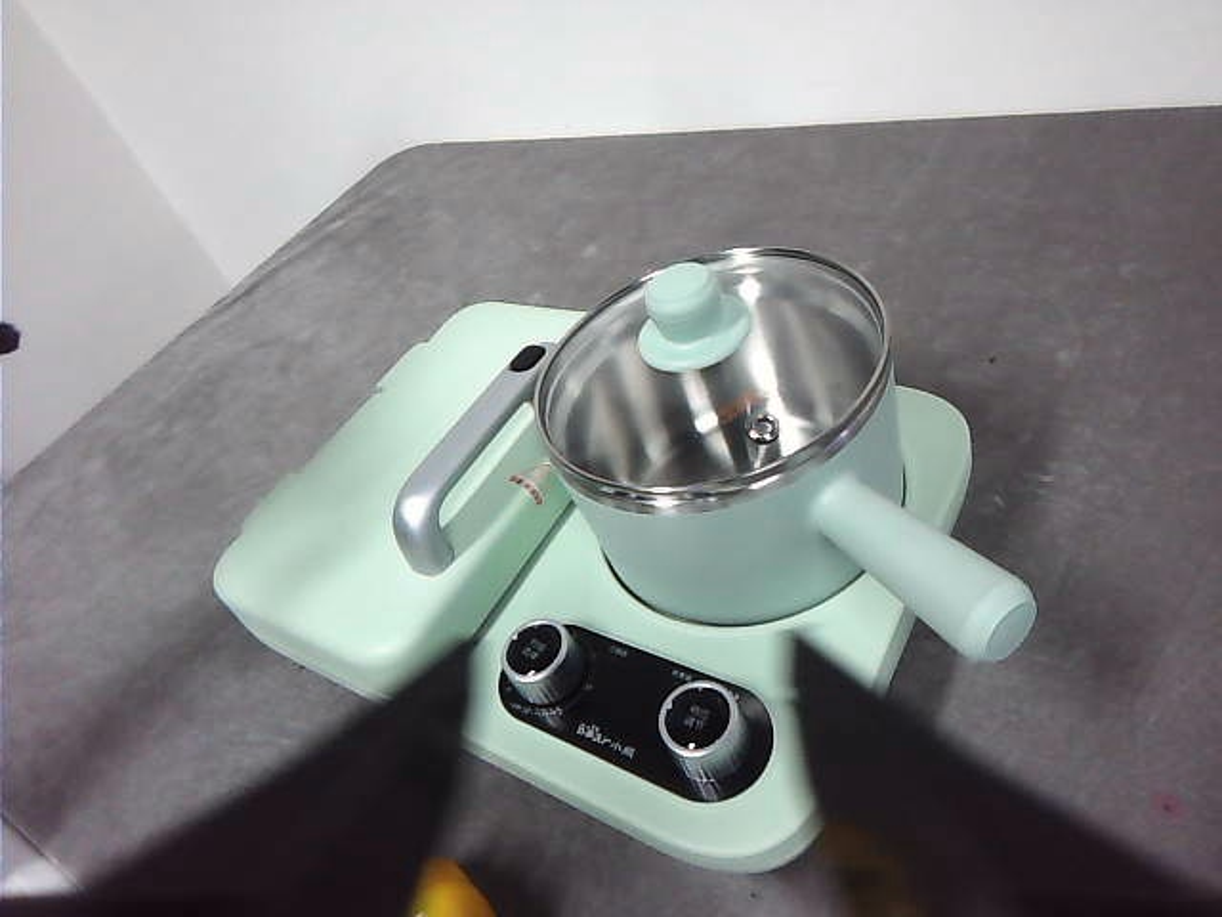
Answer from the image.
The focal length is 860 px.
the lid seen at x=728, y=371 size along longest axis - 0.156 m
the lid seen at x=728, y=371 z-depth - 0.369 m
